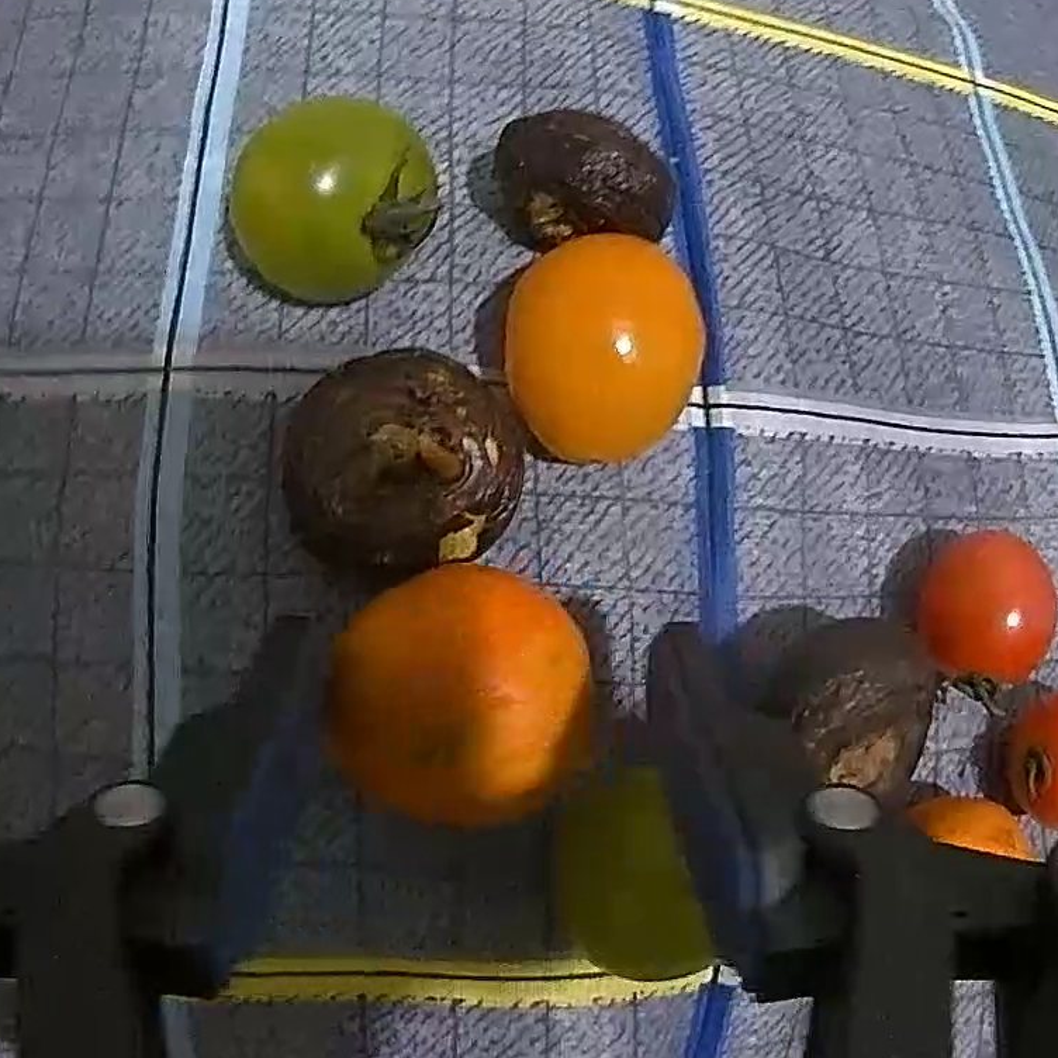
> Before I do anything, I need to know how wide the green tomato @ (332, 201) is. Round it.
4 centimeters.
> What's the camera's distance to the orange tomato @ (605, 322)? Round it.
14 centimeters.
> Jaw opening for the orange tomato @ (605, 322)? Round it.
3 centimeters.
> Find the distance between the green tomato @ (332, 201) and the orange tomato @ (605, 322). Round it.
5 centimeters.
